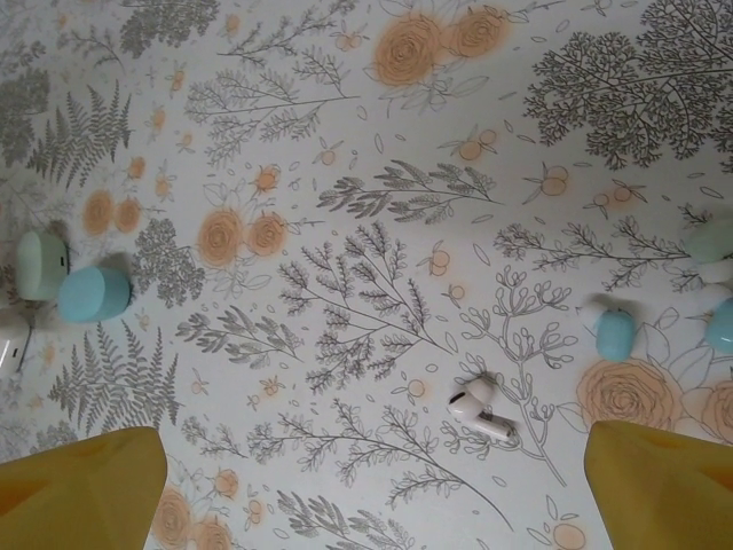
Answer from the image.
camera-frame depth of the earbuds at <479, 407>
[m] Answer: 0.212 m
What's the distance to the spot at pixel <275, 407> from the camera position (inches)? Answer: 10.8 in
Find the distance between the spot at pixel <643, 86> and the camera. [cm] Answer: 20.6 cm
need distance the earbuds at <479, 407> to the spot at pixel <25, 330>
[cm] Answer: 40.5 cm
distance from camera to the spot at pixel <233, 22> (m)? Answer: 0.334 m
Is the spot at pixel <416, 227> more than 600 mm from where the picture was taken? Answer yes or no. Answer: no
